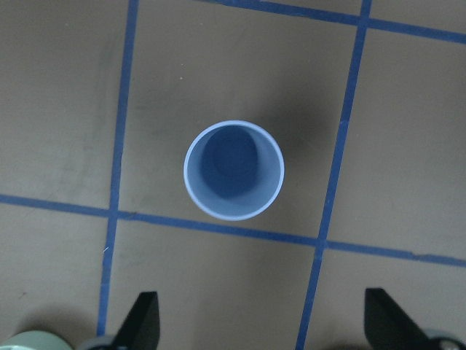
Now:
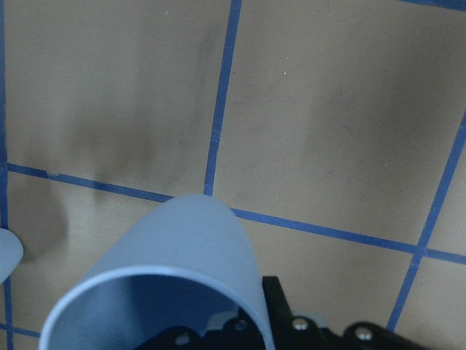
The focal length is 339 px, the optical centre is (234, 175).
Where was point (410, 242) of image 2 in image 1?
[311, 235]
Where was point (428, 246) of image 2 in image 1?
[328, 238]
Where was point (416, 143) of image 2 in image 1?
[304, 139]
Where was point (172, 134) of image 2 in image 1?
[75, 140]
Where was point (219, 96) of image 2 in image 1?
[120, 101]
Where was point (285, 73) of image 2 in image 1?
[182, 78]
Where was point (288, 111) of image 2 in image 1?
[187, 114]
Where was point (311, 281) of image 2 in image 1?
[223, 282]
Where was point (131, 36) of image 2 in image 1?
[32, 46]
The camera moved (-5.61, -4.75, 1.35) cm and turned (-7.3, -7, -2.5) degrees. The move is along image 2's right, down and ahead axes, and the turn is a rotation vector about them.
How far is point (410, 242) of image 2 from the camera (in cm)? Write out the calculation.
Same point in image 1: (311, 235)
Lens distortion: small
Without the rotation = (311, 235) rotated by (7.3, 7, 2.5) degrees = (353, 197)
Shift in x = 353 - 410 = -57 px
Pixels from centre = 353 - 234 = 119 px
Depth = (focal length * move right - pixels from centre * move ahead) / shift = (339 * (-5.61) - 119 * 1.35) / (-57) = (-1901.79 - 160.65) / (-57) = -2062.44 / (-57) = 36.2 cm
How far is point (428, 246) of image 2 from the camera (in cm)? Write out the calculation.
Same point in image 1: (328, 238)
Lens distortion: small
Without the rotation = (328, 238) rotated by (7.3, 7, 2.5) degrees = (370, 201)
Shift in x = 370 - 428 = -58 px
Pixels from centre = 370 - 234 = 136 px
Depth = (focal length * move right - pixels from centre * move ahead) / shift = (339 * (-5.61) - 136 * 1.35) / (-58) = (-1901.79 - 183.6) / (-58) = -2085.39 / (-58) = 36.0 cm
